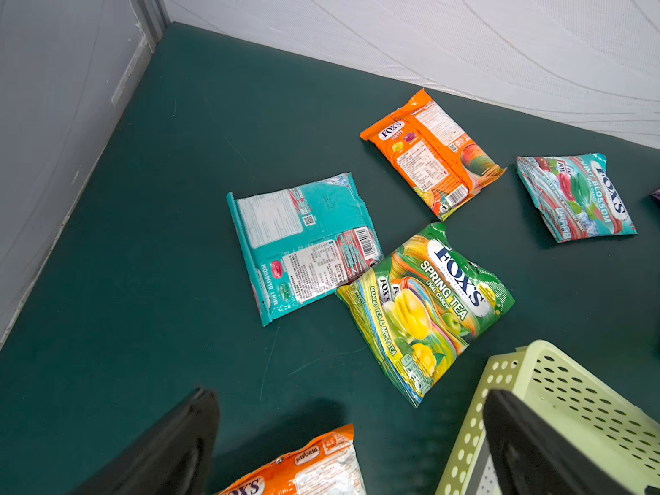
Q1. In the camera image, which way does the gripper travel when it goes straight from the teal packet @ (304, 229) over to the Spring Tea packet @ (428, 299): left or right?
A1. right

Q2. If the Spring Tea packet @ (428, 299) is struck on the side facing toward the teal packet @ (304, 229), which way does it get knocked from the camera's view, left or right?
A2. right

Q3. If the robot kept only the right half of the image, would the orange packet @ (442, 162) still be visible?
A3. yes

